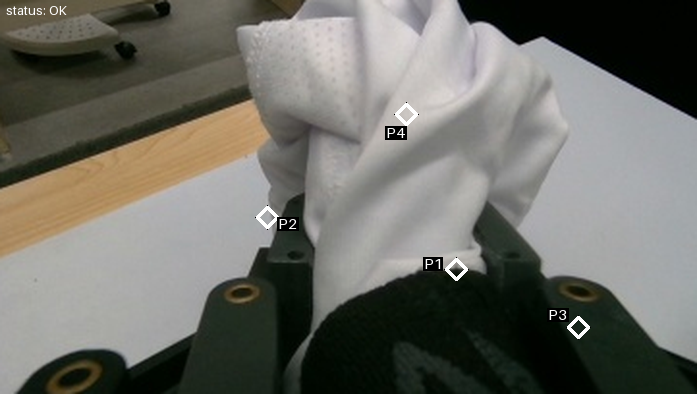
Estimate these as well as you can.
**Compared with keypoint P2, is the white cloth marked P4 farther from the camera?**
no

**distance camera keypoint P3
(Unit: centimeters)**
6.3

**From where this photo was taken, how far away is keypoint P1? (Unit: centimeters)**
7.7

